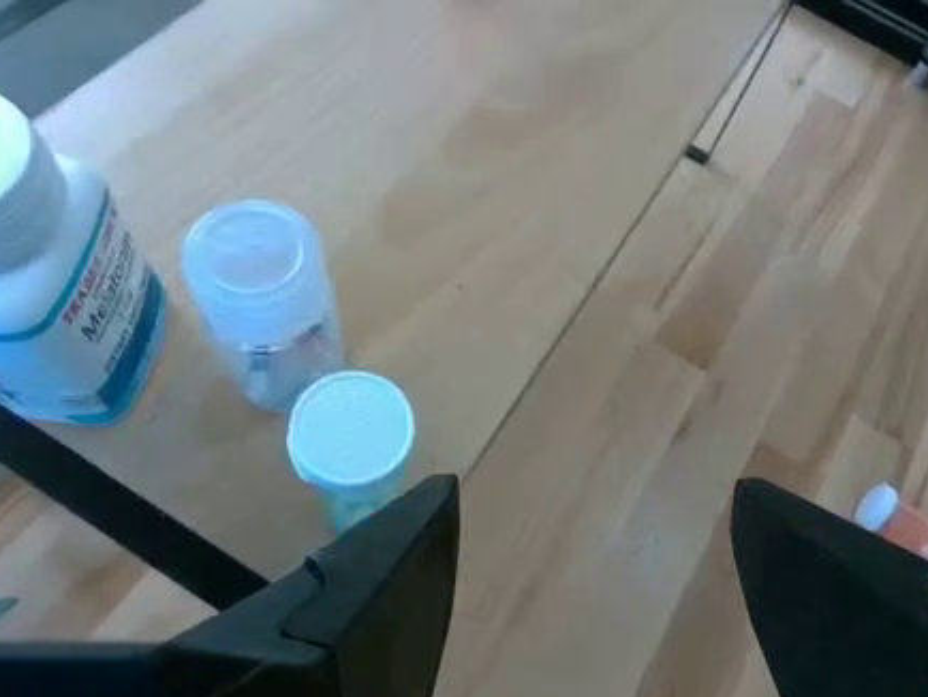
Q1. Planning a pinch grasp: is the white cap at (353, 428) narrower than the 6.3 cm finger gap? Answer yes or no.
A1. Yes.

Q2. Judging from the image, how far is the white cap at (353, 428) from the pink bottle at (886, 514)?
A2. 32.5 cm.

